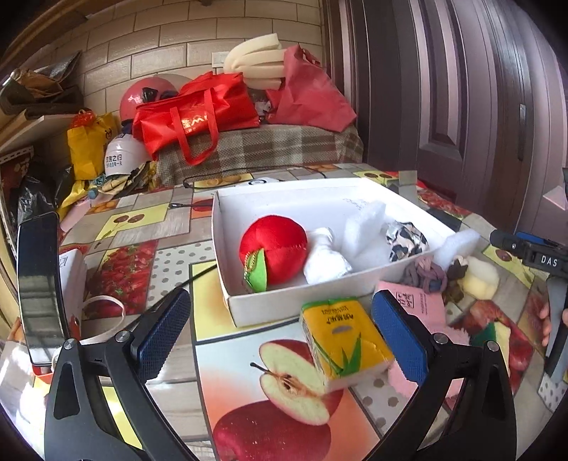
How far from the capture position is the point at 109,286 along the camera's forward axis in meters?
0.21

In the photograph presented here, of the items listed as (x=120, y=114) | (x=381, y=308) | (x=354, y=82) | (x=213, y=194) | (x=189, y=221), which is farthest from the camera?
(x=354, y=82)

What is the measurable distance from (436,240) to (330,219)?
17.2 centimetres

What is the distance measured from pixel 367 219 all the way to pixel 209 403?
24.2 cm

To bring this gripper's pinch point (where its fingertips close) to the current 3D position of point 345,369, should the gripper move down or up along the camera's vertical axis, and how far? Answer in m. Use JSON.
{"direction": "down", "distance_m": 0.050}

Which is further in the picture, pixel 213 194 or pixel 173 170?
pixel 173 170

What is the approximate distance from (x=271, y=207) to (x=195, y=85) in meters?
0.55

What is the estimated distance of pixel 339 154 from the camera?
71.2 cm

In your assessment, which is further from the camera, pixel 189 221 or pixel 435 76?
pixel 435 76

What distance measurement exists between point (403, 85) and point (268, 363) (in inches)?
39.72

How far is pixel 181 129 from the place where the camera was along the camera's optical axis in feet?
1.77

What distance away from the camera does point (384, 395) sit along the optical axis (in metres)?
0.11

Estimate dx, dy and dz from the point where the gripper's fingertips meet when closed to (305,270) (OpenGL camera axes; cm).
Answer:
(2.3, -0.1, -7.0)

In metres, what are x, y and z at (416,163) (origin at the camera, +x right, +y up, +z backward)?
(0.544, 0.277, -0.727)

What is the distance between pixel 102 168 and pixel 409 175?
967mm

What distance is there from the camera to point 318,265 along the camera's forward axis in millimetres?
187

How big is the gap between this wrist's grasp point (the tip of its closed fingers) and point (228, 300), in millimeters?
49

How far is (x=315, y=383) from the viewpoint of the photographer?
0.13m

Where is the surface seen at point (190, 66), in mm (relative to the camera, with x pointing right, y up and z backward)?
(-403, 737, -699)

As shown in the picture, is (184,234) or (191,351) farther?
(184,234)

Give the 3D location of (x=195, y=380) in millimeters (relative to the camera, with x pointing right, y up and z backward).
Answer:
(-65, -113, -129)

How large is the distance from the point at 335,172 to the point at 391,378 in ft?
1.77

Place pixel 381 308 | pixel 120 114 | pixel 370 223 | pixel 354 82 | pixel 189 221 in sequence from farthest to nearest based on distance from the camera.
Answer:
pixel 354 82 → pixel 120 114 → pixel 189 221 → pixel 370 223 → pixel 381 308

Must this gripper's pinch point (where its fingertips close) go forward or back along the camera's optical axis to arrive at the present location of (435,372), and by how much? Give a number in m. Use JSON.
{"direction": "back", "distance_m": 0.085}

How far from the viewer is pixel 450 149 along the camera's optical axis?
0.56 metres

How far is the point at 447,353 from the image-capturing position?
0.05 meters

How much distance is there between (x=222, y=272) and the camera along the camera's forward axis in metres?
0.18
